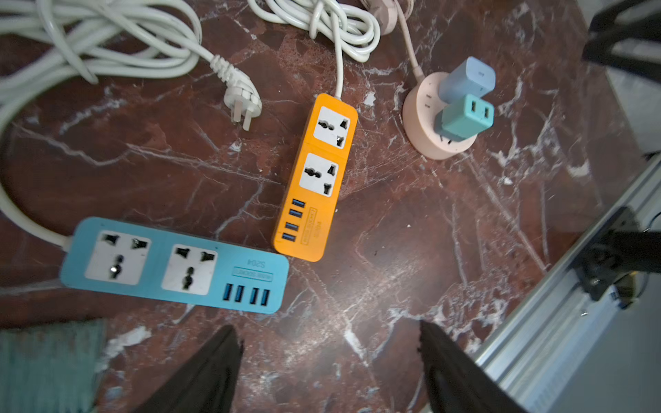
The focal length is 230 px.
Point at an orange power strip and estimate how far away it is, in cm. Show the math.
Pixel: (313, 188)
Edge pixels: (295, 257), (338, 99)
Apparent size = sqrt((338 - 295)**2 + (257 - 99)**2) = 164 px
Actual size ~ 15.7 cm
Distance = focal length * actual size / apparent size = 230 * 15.7 / 164 = 22.0 cm
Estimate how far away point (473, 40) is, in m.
0.368
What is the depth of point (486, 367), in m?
0.303
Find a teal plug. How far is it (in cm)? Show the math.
Pixel: (464, 118)
Edge pixels: (454, 102), (474, 135)
Apparent size = sqrt((474 - 454)**2 + (135 - 102)**2) = 39 px
Actual size ~ 4.2 cm
Distance = focal length * actual size / apparent size = 230 * 4.2 / 39 = 24.8 cm
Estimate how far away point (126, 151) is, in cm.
20.8
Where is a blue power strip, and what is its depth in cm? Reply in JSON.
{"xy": [125, 258], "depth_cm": 17.5}
